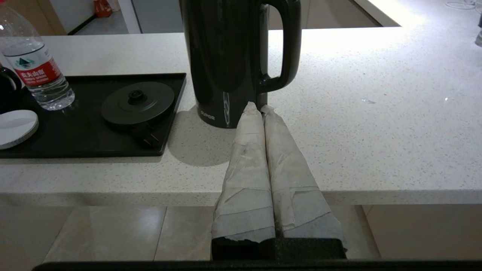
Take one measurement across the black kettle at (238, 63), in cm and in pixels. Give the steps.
Actual span ≈ 16.3 cm
Edge pixels: (190, 63), (298, 63)
Span in pixels = 298 - 190 = 108 px
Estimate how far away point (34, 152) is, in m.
0.40
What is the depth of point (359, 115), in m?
0.44
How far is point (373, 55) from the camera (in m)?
0.60
